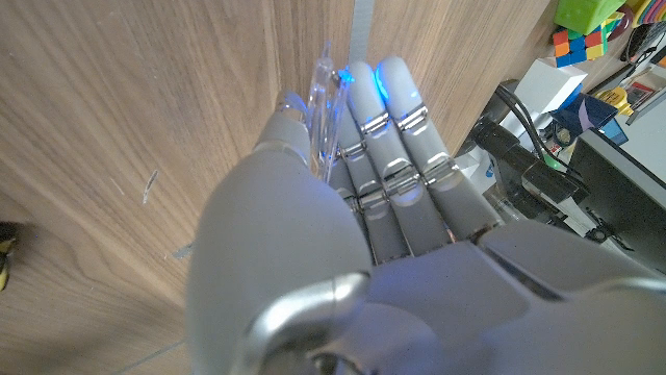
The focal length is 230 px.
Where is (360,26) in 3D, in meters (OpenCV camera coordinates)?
(0.022, -0.132, 0.192)

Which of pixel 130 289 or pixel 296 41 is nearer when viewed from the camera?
pixel 296 41

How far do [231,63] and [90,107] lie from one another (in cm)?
9.2

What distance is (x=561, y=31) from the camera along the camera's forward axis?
380mm

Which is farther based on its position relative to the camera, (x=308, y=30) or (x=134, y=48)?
(x=308, y=30)

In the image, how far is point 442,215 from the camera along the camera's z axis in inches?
3.95

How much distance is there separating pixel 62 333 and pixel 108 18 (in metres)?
0.348

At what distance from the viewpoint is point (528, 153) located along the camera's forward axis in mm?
401

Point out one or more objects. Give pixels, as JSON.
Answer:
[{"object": "transparent glasses", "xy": [324, 99]}]

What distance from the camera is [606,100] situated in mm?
808

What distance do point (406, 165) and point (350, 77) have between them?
0.048 metres

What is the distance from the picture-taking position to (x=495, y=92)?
0.393 meters

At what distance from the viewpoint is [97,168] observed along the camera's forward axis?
0.571 feet

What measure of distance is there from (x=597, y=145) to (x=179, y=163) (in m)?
0.723

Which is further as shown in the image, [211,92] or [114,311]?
[114,311]

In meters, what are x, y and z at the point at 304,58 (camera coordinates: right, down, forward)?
(-0.024, -0.106, 0.189)

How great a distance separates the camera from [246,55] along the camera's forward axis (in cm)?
16.9

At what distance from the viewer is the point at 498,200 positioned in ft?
3.104
